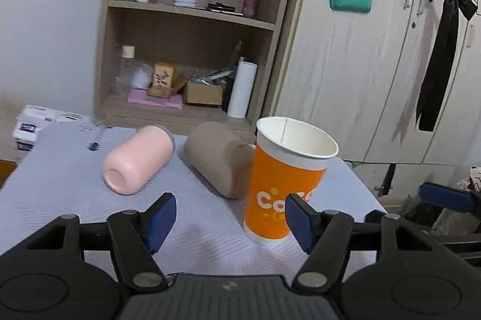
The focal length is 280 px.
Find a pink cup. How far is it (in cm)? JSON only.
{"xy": [137, 160], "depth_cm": 33.2}
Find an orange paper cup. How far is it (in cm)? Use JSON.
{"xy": [279, 171], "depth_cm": 26.4}
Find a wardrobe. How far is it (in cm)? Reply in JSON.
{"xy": [354, 73], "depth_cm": 75.4}
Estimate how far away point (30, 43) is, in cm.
93.0
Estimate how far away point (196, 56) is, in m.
1.010
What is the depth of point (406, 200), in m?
1.079
